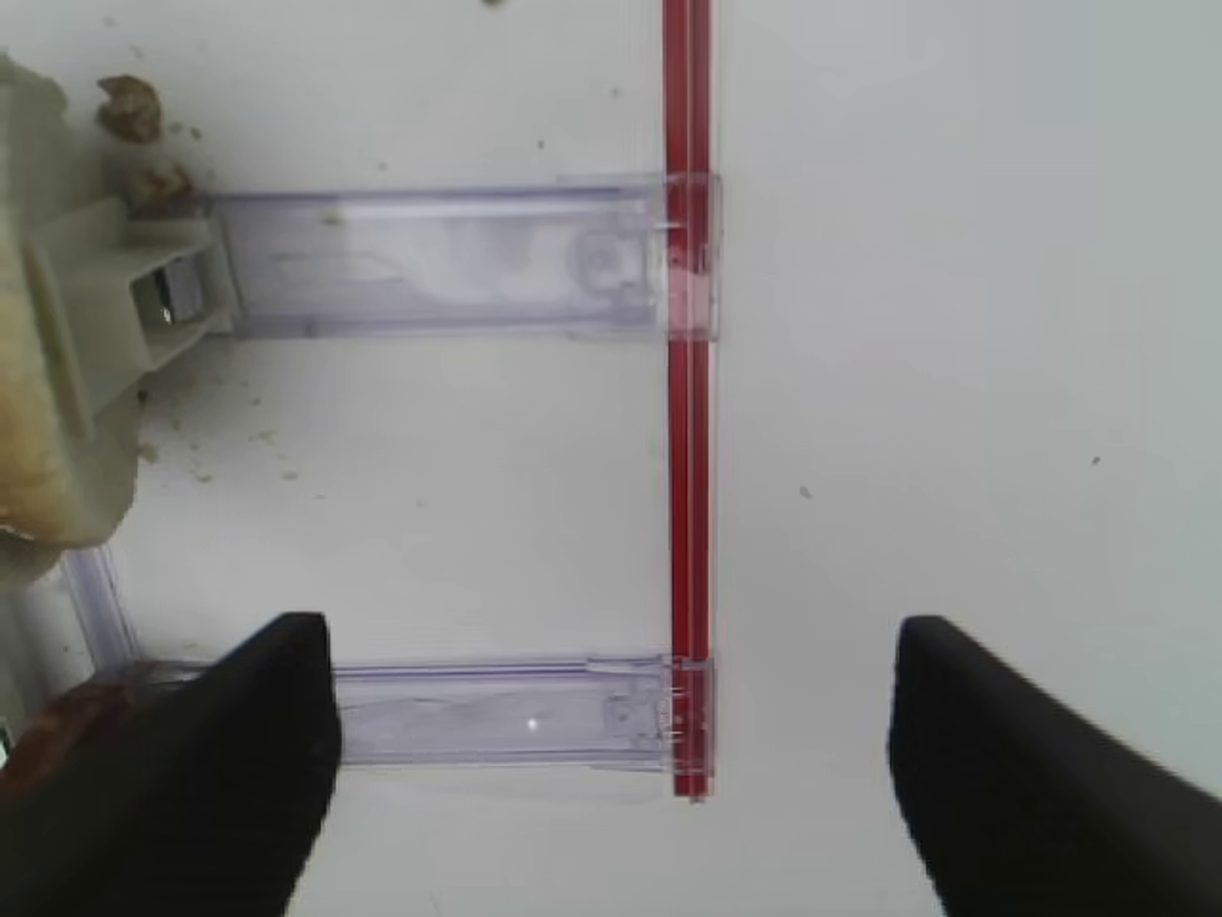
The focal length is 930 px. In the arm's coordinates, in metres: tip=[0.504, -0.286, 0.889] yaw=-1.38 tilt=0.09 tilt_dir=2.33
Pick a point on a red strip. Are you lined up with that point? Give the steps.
Red strip: pixel (686, 383)
Going straight down, the gripper lands at: (651, 358)
Offset right in the image ≈ 0.009 m
Offset up in the image ≈ -0.006 m
Image right, in the arm's axes = (cos(yaw), sin(yaw)) = (cos(-1.38), sin(-1.38)) = (0.190, -0.982)
Image up, in the arm's axes = (-sin(yaw), cos(yaw)) = (0.982, 0.190)
Move = offset right × image right + offset up × image up = 0.009 × (0.190, -0.982) + (-0.006) × (0.982, 0.190) = (-0.004, -0.010) m
Target = tip + move = (0.504, -0.286) + (-0.004, -0.010) = (0.500, -0.296) m
Length of the move = √((-0.004)² + (-0.010)²) = 0.011 m
Lined up (within 0.02 m)? 0.011 < 0.02, so yes
